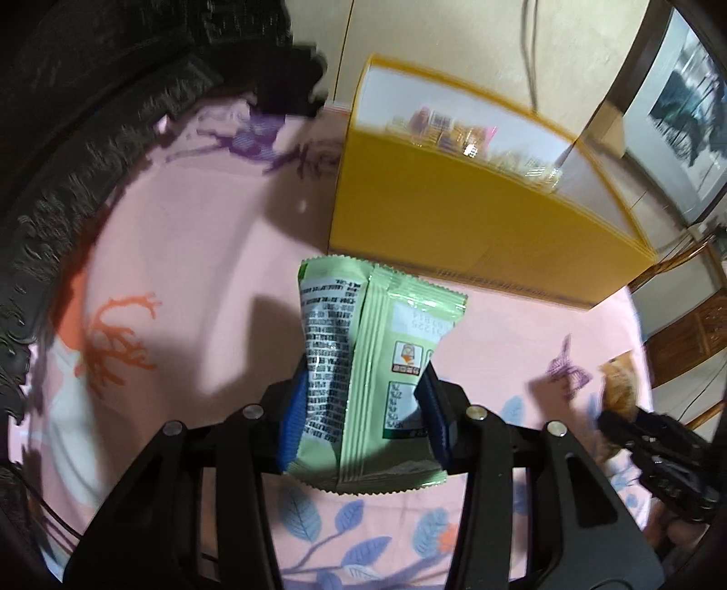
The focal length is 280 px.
Query: Between the spot at pixel 149,374 and the bench at 195,272, how much farther out is the latter? Answer in cm. Use a full sentence.
Result: Relative to the spot at pixel 149,374, the bench at 195,272 is further back by 4.8cm.
Query: how far away is the spot at pixel 508,182 from the camera in this shot
Answer in cm. Use a full sentence.
Result: From the lens, the spot at pixel 508,182 is about 14.0cm away.
Query: Give me the range from the camera to the spot at pixel 593,313. Answer in cm. Use a full sentence.
Result: Relative to the camera, the spot at pixel 593,313 sits at a depth of 26.7cm.
Query: Can you tell how far the green snack packet at 367,381 is from the camera? Answer in cm. Use a full sentence.
Result: Along the camera's viewing axis, the green snack packet at 367,381 is 9.7cm out.
Query: between the spot at pixel 192,380 and the spot at pixel 157,192 which is further from camera
Use a full sentence.
Result: Between the spot at pixel 157,192 and the spot at pixel 192,380, the one that lies farther from the camera is the spot at pixel 157,192.
Query: how far away is the spot at pixel 151,346 from the camera in this shot
Answer in cm. Use a full sentence.
Result: The spot at pixel 151,346 lies at roughly 15.9cm from the camera.
Query: Estimate how far from the lens the spot at pixel 129,352 is. Answer in cm. Use a full sentence.
Result: The distance from the camera to the spot at pixel 129,352 is 14.6cm.
